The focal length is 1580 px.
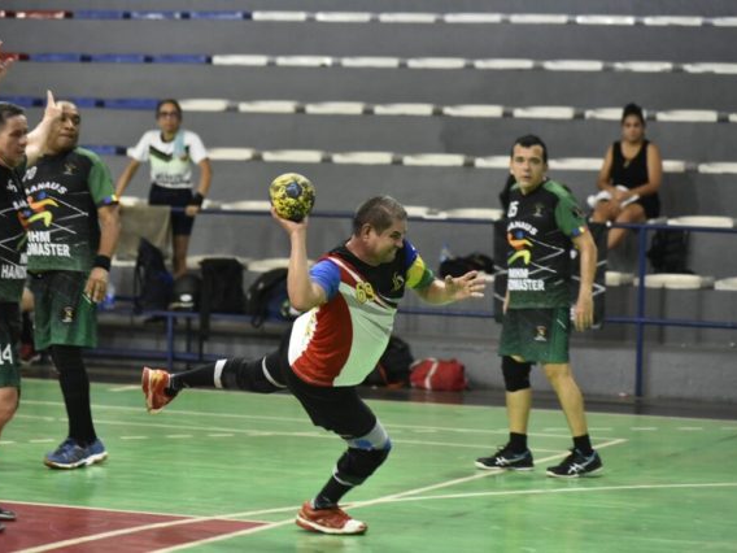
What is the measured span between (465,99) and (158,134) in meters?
4.40

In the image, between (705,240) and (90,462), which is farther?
(705,240)

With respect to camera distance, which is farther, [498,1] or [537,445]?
[498,1]

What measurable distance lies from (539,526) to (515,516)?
1.05 ft

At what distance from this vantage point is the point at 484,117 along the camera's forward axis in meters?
19.2

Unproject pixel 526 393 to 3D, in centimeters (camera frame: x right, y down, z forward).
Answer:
(103, 77, 1031)

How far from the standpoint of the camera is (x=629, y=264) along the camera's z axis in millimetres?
16527

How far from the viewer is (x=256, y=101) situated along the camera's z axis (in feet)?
67.6

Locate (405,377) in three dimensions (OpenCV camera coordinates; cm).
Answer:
(37, 100, 1571)

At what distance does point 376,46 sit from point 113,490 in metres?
12.9

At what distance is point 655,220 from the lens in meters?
16.6

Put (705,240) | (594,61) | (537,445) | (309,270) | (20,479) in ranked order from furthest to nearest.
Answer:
(594,61)
(705,240)
(537,445)
(20,479)
(309,270)

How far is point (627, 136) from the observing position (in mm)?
16637

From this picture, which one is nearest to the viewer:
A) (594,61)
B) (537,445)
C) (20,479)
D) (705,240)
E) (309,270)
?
(309,270)

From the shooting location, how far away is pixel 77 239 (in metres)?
10.1

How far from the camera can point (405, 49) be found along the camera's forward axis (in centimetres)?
2090

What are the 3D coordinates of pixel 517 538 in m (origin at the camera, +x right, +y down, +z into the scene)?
(0.73, 1.29, 7.80)

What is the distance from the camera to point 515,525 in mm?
8182

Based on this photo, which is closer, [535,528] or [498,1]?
[535,528]

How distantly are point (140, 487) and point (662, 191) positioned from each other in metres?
9.65

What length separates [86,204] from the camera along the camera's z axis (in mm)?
10123

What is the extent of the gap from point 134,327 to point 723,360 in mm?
6365

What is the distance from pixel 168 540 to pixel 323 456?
3324 millimetres
